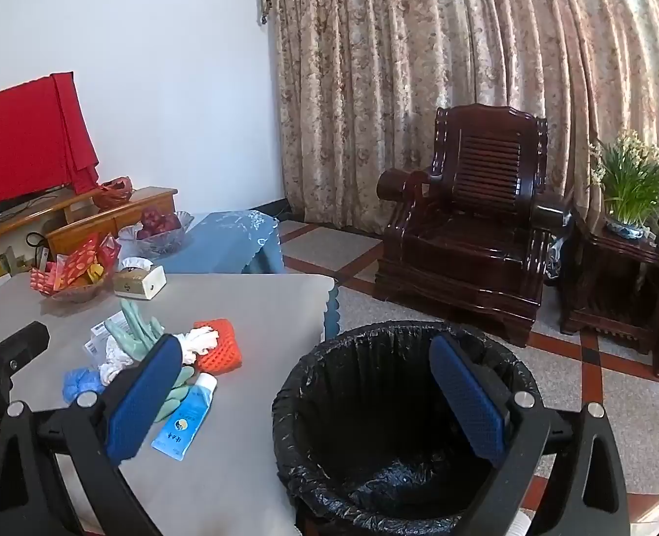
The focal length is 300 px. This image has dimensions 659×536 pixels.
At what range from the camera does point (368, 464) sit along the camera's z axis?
1.486ft

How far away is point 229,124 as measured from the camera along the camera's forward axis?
2.16m

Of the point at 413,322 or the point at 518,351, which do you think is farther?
the point at 518,351

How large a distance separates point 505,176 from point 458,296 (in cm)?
78.5

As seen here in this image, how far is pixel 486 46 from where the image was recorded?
1.25 metres

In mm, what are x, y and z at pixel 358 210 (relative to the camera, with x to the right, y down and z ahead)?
(228, -449, 2308)

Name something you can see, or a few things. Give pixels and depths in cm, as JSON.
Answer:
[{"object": "black-lined bin", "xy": [404, 423], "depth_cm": 48.1}]

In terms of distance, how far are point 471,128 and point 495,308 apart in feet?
3.44

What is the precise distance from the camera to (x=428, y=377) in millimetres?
456

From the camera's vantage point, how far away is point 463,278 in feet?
3.83

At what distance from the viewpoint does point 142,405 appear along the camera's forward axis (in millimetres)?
76

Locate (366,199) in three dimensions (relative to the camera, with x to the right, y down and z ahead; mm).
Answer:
(285, -513, 2223)

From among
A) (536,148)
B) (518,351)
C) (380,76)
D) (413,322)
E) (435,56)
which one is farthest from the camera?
(380,76)

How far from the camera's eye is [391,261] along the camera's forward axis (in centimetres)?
138.6

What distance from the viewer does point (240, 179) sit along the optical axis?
2412mm

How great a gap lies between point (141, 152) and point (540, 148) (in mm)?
2456

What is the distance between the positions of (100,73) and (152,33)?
1.616ft

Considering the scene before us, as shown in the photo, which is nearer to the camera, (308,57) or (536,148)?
(536,148)
